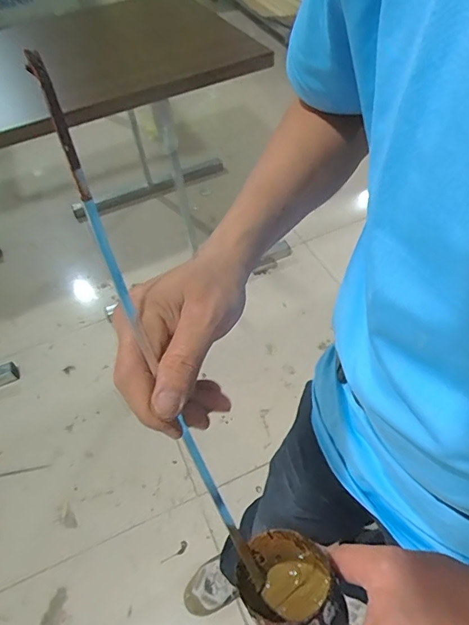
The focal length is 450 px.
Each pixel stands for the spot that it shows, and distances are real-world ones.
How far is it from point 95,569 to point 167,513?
22.6cm

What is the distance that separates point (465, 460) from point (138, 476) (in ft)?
3.90

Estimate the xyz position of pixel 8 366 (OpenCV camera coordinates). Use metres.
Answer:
(-0.794, 0.191, 1.570)

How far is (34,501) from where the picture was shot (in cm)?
131.7

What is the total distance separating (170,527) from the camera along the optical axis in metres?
1.24

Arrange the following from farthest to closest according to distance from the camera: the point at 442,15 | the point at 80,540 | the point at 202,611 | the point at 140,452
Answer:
the point at 140,452 > the point at 80,540 > the point at 202,611 > the point at 442,15

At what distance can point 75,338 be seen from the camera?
1.70 metres

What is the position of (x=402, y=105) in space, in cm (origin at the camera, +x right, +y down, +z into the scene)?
(8.7, -10.7, 23.1)

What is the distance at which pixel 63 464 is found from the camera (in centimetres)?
138.5

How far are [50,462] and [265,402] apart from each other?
0.70m

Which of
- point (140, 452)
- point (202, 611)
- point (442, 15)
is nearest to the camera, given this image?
point (442, 15)

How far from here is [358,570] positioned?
0.29 m

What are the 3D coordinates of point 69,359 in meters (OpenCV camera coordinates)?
(-0.607, 0.175, 1.641)

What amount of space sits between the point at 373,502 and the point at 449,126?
0.39 meters

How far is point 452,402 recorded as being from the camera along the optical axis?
284mm

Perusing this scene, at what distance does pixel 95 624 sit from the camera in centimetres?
110.9

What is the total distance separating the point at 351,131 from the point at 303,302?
1.14 metres

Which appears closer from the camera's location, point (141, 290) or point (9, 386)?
point (141, 290)

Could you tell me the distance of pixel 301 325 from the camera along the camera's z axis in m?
1.52

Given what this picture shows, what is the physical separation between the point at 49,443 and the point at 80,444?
3.78 inches

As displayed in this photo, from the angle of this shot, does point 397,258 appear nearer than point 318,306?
Yes

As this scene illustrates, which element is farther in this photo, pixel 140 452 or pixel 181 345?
pixel 140 452

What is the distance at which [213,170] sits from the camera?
2264 mm
